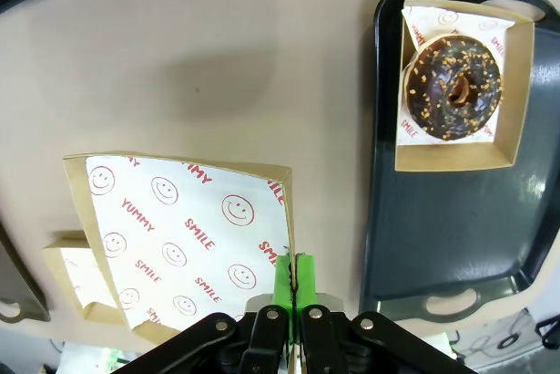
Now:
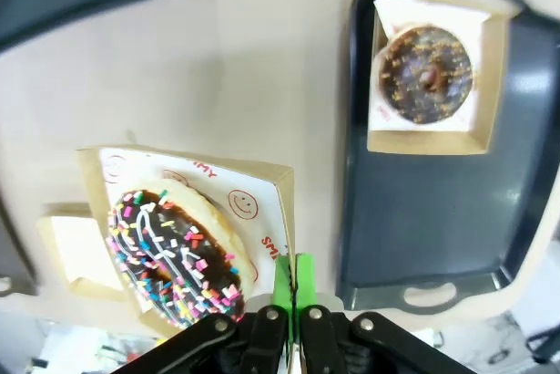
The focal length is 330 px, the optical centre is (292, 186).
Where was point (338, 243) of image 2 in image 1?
[360, 259]
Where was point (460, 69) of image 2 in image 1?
[490, 82]
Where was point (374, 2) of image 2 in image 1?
[402, 11]
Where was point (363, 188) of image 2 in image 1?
[387, 204]
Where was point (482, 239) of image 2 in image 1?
[502, 245]
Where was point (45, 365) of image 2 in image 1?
out of view
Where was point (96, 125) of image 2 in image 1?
[98, 151]
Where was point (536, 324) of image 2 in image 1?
[547, 310]
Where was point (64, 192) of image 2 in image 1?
[69, 220]
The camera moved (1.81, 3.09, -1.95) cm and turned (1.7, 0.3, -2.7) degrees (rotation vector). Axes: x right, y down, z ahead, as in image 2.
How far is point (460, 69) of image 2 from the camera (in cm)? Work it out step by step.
Match in image 1: (490, 82)
Lens distortion: too large to triangulate
Depth by eye: about 26.0 cm
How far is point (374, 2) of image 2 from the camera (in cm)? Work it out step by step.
Match in image 1: (402, 11)
Lens distortion: too large to triangulate
Depth by eye: about 23.1 cm
